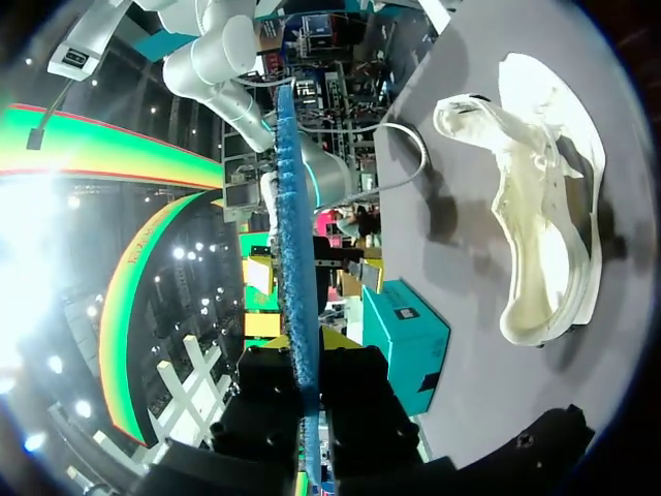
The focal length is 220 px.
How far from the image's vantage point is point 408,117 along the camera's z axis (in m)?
0.507

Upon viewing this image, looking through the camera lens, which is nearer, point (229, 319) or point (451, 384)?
point (451, 384)

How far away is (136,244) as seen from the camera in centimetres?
338.0

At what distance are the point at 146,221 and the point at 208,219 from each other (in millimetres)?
2031

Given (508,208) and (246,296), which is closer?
(508,208)

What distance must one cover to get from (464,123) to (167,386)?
6.119 meters

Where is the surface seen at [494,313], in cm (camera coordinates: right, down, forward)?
(26.9, 10.4, 25.5)

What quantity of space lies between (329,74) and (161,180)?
3801mm

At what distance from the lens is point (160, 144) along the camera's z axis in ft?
10.649

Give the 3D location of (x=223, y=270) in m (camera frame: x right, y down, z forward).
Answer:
(-3.072, 0.705, 6.233)

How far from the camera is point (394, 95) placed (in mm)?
2041

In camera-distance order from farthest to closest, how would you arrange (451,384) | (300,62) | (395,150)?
(300,62)
(395,150)
(451,384)

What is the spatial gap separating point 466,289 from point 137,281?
17.093 feet

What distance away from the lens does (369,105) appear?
2.131 meters

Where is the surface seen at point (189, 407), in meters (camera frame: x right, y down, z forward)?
(-3.539, 4.241, 3.776)

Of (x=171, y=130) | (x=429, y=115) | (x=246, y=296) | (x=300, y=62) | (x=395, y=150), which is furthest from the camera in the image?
(x=246, y=296)

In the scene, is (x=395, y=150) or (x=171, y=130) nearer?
(x=395, y=150)

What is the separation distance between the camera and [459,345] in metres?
0.350

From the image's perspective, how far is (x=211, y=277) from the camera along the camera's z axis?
18.819 feet

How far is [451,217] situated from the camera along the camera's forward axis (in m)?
0.386

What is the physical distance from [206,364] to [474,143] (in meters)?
6.644

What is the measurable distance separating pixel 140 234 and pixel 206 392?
458.0 cm

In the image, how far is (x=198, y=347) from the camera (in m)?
4.699
